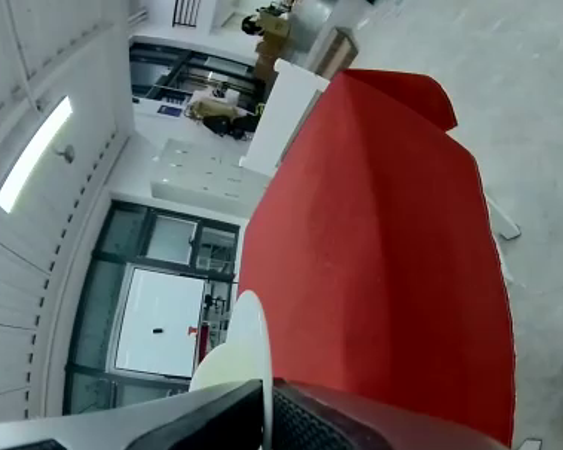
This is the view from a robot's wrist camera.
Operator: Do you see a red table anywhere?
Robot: Yes
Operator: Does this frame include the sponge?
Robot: No
